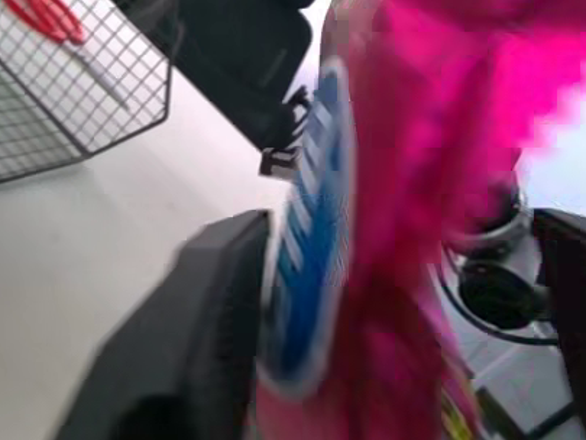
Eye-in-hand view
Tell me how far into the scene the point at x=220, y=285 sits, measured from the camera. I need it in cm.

7.7

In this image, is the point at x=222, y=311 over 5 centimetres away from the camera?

Yes

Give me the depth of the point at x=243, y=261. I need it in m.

0.087

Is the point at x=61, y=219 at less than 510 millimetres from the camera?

Yes

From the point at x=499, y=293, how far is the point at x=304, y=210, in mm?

367

